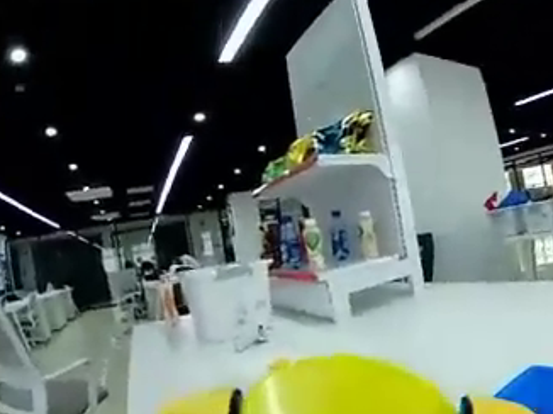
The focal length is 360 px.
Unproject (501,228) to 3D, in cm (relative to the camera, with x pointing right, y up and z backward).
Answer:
(172.1, -15.5, -237.0)

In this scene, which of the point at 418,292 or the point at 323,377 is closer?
the point at 323,377

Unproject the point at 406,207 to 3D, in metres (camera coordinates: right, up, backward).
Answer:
(0.471, -0.001, -1.245)

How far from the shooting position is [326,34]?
5.132ft

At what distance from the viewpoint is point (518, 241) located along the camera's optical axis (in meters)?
2.242

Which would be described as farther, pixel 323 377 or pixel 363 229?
pixel 363 229

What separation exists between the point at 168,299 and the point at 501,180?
10.491 feet

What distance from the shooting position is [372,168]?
4.129 ft

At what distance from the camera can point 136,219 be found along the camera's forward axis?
7.081 metres

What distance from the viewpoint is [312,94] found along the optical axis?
1737mm

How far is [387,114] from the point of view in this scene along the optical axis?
1287 millimetres

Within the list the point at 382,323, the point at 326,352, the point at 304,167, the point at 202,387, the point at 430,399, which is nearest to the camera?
the point at 430,399

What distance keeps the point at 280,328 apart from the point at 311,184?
572mm

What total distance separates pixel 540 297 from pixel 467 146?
2536 millimetres

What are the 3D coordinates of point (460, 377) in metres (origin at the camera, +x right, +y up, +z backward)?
(0.301, -0.292, -0.497)

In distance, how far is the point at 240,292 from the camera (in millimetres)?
1145

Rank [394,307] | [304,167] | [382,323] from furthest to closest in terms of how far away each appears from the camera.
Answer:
[304,167] → [394,307] → [382,323]

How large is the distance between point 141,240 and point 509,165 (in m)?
7.164

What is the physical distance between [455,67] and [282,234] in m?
2.902

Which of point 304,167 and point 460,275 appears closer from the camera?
point 304,167

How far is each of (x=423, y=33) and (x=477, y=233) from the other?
1915mm

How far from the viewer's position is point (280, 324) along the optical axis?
4.012ft

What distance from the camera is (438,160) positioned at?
273.8 centimetres
